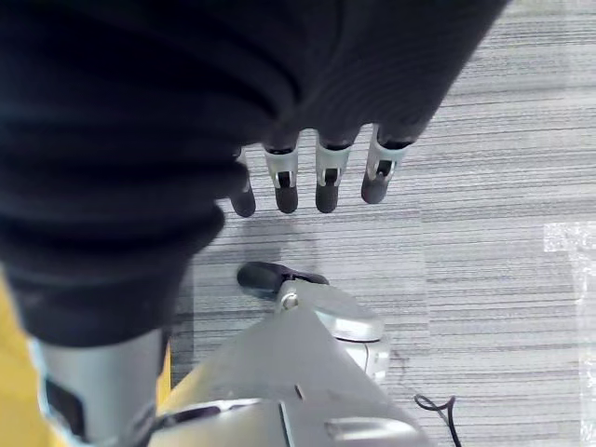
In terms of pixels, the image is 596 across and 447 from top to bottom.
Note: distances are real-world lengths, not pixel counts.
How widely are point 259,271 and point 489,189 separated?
0.460 m

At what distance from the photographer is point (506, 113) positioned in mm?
552

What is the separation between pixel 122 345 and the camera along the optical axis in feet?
0.203

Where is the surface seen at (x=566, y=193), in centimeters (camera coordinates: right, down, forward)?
(52.6, -8.3, 54.3)

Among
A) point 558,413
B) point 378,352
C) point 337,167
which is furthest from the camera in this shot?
point 558,413

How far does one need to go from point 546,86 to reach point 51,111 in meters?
0.776

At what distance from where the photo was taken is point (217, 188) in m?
0.061

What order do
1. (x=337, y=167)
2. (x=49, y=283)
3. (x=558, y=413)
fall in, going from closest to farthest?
(x=49, y=283)
(x=337, y=167)
(x=558, y=413)

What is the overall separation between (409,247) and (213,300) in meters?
0.394

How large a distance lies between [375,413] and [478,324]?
1.915 feet

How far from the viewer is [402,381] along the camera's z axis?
1.817 ft

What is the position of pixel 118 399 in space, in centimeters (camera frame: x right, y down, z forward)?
(-3.7, 3.6, 6.6)

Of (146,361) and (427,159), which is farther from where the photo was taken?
(427,159)

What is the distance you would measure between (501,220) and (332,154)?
21.37 inches

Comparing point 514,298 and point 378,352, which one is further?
point 514,298

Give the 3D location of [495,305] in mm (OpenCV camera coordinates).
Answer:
(393, 127, 546)

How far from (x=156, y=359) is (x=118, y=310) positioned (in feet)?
0.063

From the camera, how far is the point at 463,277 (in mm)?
552

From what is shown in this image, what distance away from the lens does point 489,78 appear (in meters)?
0.556

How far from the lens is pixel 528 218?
545 mm

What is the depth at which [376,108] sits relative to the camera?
0.282ft

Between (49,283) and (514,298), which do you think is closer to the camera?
(49,283)

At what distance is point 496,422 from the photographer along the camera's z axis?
1.763ft
